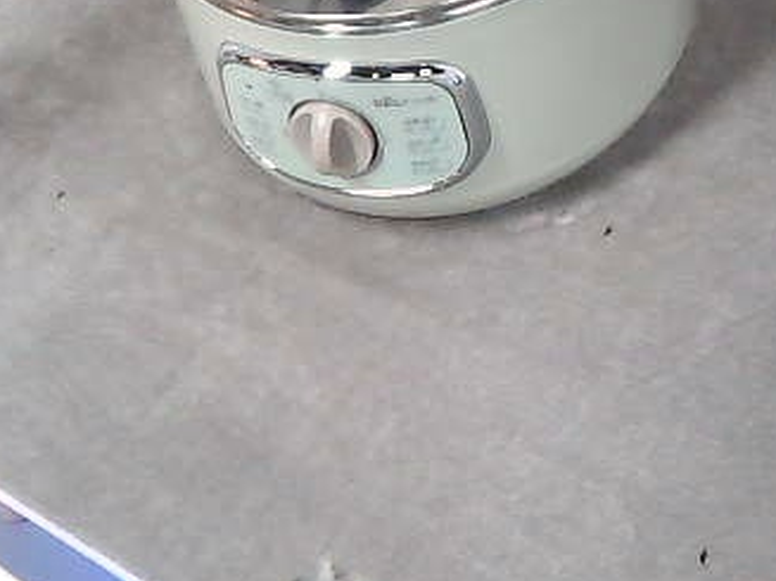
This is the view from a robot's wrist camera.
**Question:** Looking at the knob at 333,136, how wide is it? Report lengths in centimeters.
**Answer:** About 3.9 cm.

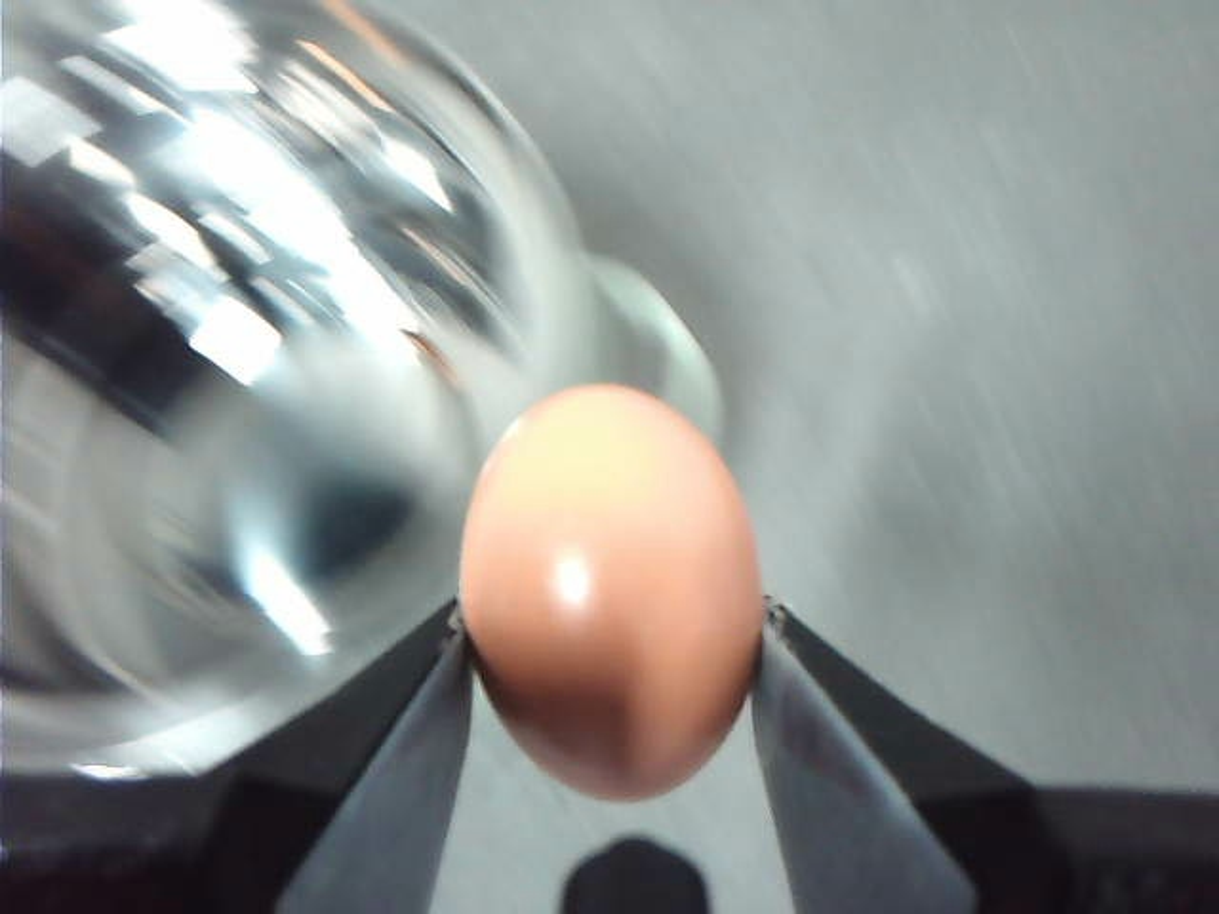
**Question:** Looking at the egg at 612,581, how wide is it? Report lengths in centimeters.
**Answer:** About 3.9 cm.

